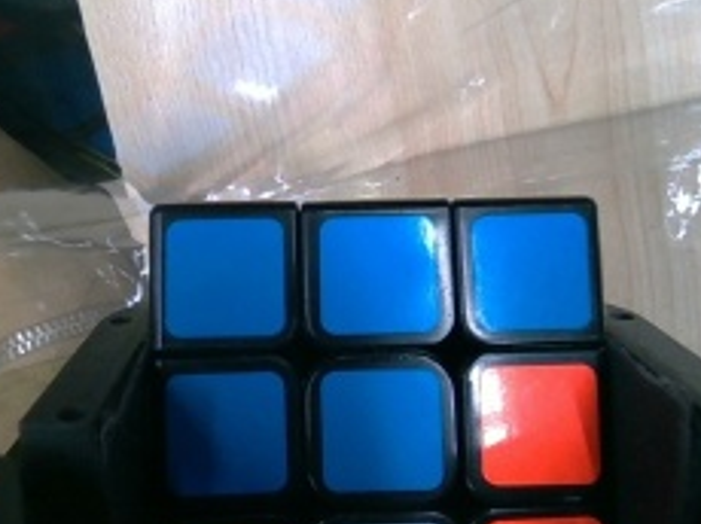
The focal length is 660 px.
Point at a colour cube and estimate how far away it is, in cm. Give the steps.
Position in the image: (376, 330)
Edges: (163, 433), (602, 426)
Size in pixels = √((602 - 163)² + (433 - 426)²) = 439 px
True size ≈ 5.7 cm
Distance = focal length × true size / size in pixels = 660 × 5.7 / 439 = 8.6 cm
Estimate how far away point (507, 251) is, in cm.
8.8
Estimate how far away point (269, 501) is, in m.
0.08
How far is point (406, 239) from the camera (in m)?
0.09
